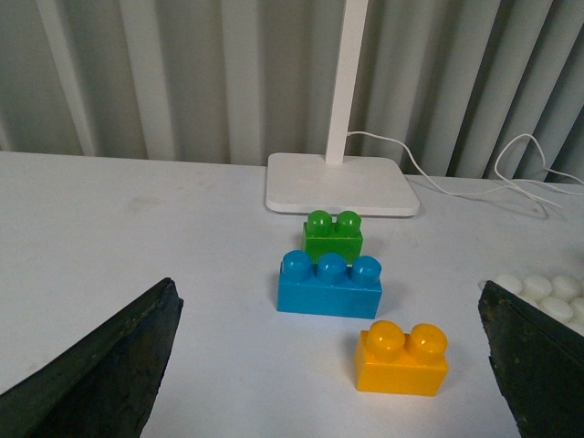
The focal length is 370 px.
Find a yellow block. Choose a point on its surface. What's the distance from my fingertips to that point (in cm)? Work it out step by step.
Where the fingertips would meet: pixel (328, 290), depth ≈ 10.2 cm
Yellow block: pixel (401, 359), depth ≈ 27.0 cm
Forward = object depth - fingertip depth = 27.0 - 10.2 = 16.8 cm
Right of the fingertips ≈ 7.2 cm
Down from the fingertips ≈ 8.2 cm
Straight-line distance = √(forward² + right² + down²) = √(16.8² + 7.2² + 8.2²) = 20.0 cm
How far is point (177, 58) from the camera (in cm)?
59.9
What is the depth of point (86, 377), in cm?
6.3
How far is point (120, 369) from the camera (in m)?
0.071
